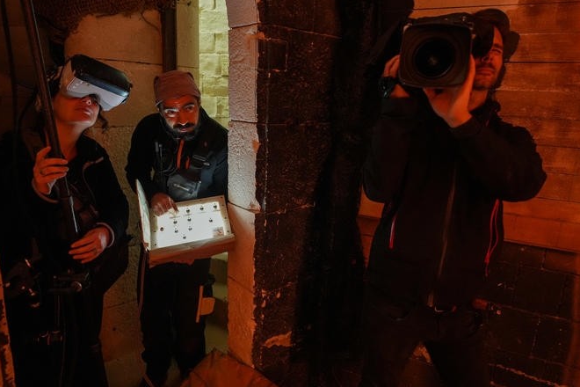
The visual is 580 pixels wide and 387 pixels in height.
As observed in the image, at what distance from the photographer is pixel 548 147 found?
1.87 m

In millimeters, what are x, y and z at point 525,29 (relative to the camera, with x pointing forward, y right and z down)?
(1802, 1169, -816)

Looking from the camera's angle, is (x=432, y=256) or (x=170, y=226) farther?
(x=170, y=226)

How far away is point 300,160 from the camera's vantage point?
2.13 m

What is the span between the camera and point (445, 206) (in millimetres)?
1410

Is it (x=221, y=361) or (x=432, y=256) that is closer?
(x=432, y=256)

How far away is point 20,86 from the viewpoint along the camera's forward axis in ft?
7.37

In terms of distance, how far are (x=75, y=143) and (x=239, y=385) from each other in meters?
1.64

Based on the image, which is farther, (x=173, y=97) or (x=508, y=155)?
(x=173, y=97)

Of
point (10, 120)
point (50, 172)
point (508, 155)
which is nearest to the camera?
point (508, 155)

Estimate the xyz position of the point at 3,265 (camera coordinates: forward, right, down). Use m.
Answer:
(1.65, -1.27, 0.32)

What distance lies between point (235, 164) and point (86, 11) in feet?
4.63

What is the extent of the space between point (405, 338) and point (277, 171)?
1.04 metres

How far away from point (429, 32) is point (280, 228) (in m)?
1.31

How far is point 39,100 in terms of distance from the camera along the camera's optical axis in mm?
1515

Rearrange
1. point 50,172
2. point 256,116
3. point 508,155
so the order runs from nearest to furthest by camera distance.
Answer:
point 508,155 → point 50,172 → point 256,116

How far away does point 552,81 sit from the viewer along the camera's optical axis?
5.91 feet

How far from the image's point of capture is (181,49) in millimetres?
2887

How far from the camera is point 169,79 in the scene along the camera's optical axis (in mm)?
2214

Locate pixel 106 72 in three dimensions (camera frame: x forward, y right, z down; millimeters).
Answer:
(1682, -842, -556)

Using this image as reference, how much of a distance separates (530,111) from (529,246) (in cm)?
74

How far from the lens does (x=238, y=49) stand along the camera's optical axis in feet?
6.44

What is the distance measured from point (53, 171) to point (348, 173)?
4.87ft
